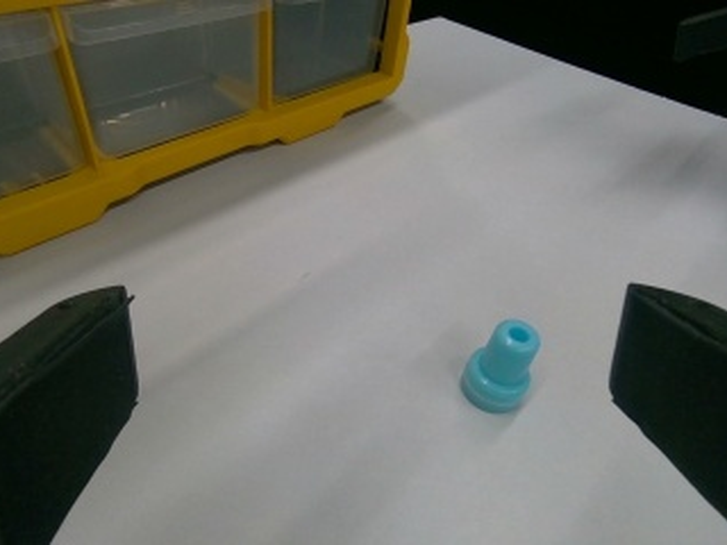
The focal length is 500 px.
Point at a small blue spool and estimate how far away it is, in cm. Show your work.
Location: (496, 380)
Opposite edges: (481, 408), (524, 322)
Span in pixels = sqrt((524 - 481)**2 + (408 - 322)**2) = 96 px
True span ~ 4.0 cm
Distance from the camera = focal length * true span / span in pixels = 500 * 4.0 / 96 = 20.8 cm
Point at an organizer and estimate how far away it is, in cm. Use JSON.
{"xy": [28, 105], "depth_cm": 23.1}
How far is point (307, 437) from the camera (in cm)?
19.2
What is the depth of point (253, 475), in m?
0.180
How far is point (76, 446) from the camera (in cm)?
7.3
